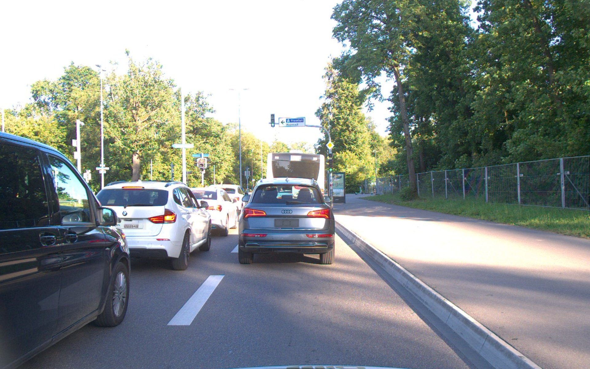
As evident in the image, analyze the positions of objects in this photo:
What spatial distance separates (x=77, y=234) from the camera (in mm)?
4212

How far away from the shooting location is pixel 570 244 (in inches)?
404

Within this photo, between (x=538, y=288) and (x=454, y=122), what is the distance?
26.2 meters

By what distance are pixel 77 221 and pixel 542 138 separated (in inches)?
782

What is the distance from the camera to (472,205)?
23067 millimetres

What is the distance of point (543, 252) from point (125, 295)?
25.0ft

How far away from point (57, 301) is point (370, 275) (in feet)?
18.6

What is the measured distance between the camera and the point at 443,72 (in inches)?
1332

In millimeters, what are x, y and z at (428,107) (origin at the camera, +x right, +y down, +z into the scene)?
(10716, -5866, 41317)

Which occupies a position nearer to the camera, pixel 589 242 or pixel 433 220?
pixel 589 242

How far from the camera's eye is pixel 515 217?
1636 cm

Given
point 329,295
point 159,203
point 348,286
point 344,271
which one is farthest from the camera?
point 344,271

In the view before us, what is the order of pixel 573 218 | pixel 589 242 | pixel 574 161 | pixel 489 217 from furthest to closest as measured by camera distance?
pixel 574 161 > pixel 489 217 > pixel 573 218 > pixel 589 242

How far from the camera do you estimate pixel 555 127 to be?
885 inches

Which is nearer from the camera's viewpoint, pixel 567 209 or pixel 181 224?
pixel 181 224

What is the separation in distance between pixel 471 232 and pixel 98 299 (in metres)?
10.9

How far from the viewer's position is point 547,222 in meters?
14.2

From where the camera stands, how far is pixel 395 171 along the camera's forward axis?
170 feet

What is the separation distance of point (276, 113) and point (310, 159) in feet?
38.3

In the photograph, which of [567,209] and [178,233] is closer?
[178,233]

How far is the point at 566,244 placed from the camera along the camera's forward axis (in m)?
10.3

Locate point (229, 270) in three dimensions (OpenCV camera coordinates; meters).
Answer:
(-1.26, 1.52, 8.86)

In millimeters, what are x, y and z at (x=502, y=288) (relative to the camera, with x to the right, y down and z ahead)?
(2632, 1322, 6437)
